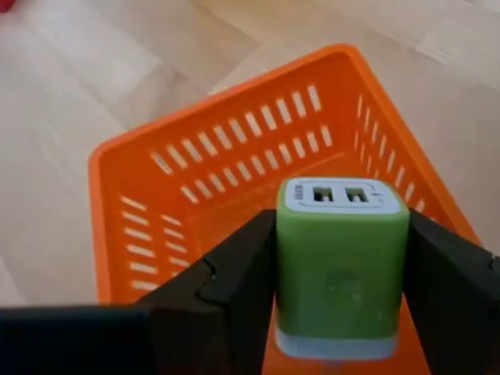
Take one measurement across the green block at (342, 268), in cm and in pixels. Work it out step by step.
Actual span ≈ 2.9 cm
Opposite edges: (277, 268), (402, 269)
Span in the image = √((402 − 277)² + (269 − 268)²) = 125 px
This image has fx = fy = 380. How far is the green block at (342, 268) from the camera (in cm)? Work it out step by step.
Depth = focal length × actual span / span in the image = 380 × 2.9 / 125 = 8.8 cm
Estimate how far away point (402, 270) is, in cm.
9.2
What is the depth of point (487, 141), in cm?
18.0
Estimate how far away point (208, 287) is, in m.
0.06
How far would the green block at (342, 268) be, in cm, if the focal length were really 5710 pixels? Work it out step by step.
Depth = focal length × actual span / span in the image = 5710 × 2.9 / 125 = 132.5 cm
